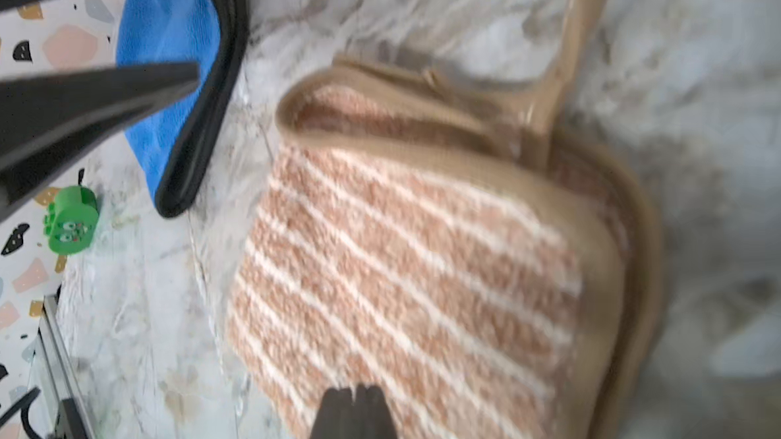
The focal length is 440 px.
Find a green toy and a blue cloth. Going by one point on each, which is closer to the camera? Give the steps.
Green toy: at (72, 216), depth: about 44.8 cm
Blue cloth: at (169, 29), depth: about 32.1 cm
Comparison: 32.1 < 44.8
Closer: blue cloth
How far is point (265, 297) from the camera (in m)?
0.208
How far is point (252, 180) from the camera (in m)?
0.246
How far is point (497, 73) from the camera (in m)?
0.143
